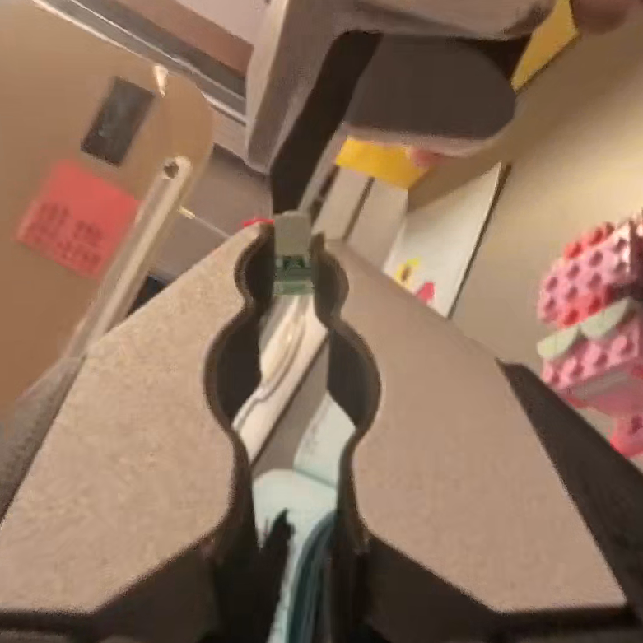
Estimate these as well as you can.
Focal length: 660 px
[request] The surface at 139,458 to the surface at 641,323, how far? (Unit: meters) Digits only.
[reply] 0.132
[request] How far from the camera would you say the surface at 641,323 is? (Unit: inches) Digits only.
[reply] 6.5
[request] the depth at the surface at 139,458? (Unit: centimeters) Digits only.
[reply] 8.0
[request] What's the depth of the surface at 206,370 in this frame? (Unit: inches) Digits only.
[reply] 3.7
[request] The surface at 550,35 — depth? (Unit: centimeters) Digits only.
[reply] 36.3
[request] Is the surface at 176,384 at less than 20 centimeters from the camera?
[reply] Yes
